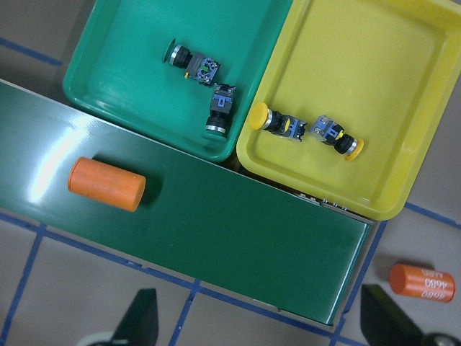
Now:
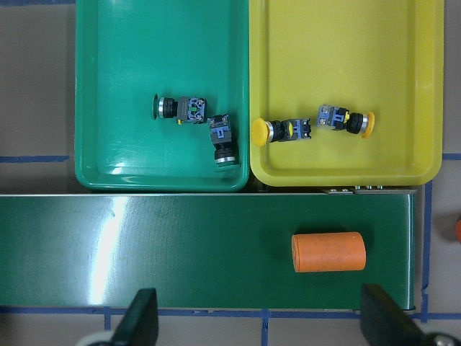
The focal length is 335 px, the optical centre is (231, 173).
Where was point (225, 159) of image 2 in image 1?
[216, 128]
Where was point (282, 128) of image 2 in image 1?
[279, 121]
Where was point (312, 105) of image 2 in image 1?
[313, 112]
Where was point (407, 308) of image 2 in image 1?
[325, 323]
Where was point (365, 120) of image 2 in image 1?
[354, 144]
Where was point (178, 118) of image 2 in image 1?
[186, 71]
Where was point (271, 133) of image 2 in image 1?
[269, 121]
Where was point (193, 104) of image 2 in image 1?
[206, 64]
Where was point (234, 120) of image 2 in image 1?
[237, 96]
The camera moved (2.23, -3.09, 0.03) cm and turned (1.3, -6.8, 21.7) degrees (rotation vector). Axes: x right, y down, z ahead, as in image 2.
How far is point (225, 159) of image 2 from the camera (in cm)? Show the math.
Same point in image 1: (216, 128)
Lens distortion: small
Corrected for the turn = (216, 128) rotated by (-1.3, 6.8, -21.7) degrees = (241, 137)
Shift in y = 137 - 159 = -22 px
Pixels from centre = 137 - 173 = -36 px
Depth = (focal length * move down - pixels from centre * move ahead) / shift = (335 * (-3.09) - (-36) * 0.03) / (-22) = (-1035.15 - (-1.08)) / (-22) = -1034.07 / (-22) = 47.0 cm
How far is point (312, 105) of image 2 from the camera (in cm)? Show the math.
Same point in image 1: (313, 112)
Lens distortion: small
Corrected for the turn = (313, 112) rotated by (-1.3, 6.8, -21.7) degrees = (327, 84)
Shift in y = 84 - 105 = -21 px
Pixels from centre = 84 - 173 = -89 px
Depth = (focal length * move down - pixels from centre * move ahead) / shift = (335 * (-3.09) - (-89) * 0.03) / (-21) = (-1035.15 - (-2.67)) / (-21) = -1032.48 / (-21) = 49.2 cm
